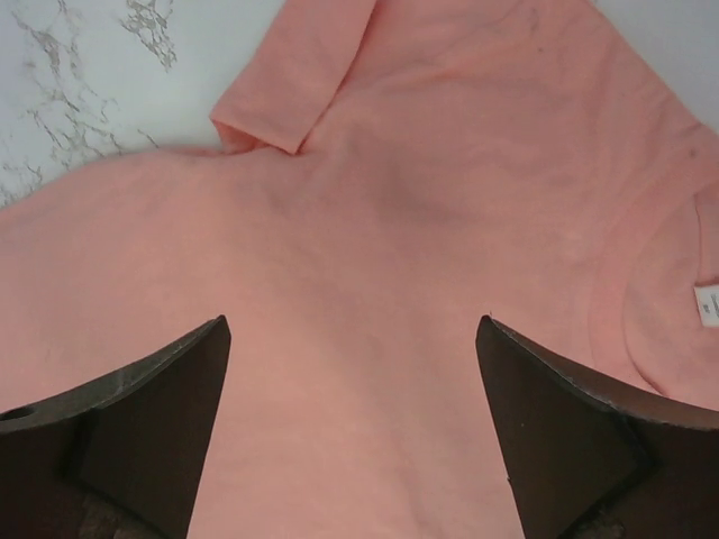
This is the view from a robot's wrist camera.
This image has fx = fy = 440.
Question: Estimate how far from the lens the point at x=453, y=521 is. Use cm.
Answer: It's roughly 30.9 centimetres from the lens.

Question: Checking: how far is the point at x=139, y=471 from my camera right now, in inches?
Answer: It's about 3.5 inches away.

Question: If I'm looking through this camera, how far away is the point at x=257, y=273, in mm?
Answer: Close to 305 millimetres.

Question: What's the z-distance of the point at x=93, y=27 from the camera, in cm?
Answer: Looks like 29.8 centimetres.

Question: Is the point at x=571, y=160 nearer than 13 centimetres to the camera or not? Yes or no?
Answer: No.

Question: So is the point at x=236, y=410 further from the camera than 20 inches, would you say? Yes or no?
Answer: No.

